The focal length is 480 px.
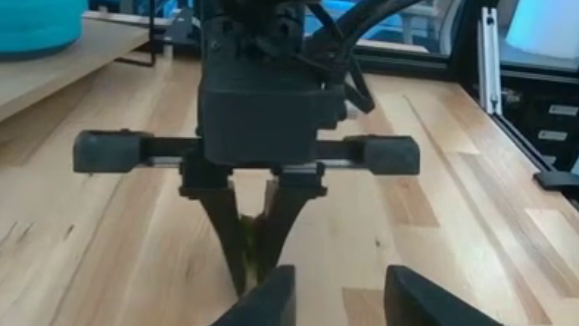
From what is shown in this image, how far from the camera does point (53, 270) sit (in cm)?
29.0

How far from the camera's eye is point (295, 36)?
232 mm

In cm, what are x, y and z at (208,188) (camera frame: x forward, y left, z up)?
(25.0, 4.2, -1.3)

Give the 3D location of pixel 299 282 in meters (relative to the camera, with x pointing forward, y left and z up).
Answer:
(0.301, -0.007, -0.077)

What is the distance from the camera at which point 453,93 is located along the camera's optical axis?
2.169 ft

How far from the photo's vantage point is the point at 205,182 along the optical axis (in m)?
0.251

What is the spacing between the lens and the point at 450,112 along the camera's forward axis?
0.597 meters

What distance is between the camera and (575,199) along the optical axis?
1.420 feet

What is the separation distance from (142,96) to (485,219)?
0.374 metres

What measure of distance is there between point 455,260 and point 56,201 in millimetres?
294

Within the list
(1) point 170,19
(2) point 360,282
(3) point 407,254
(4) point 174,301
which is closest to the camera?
(4) point 174,301

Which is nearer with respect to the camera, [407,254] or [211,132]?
[211,132]

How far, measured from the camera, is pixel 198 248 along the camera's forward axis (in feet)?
1.055

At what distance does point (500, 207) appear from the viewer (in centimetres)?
40.9

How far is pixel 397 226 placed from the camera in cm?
36.8

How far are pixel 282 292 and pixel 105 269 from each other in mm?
242

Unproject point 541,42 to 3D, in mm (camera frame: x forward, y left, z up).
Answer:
(3636, -1921, 916)

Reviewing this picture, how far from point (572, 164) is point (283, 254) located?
0.631 m

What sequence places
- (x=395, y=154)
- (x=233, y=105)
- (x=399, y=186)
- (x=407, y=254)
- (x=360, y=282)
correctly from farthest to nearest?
(x=399, y=186) > (x=407, y=254) > (x=360, y=282) > (x=395, y=154) > (x=233, y=105)

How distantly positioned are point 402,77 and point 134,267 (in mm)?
511

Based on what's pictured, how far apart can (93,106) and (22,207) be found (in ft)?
0.586

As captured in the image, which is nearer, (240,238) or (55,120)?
(240,238)
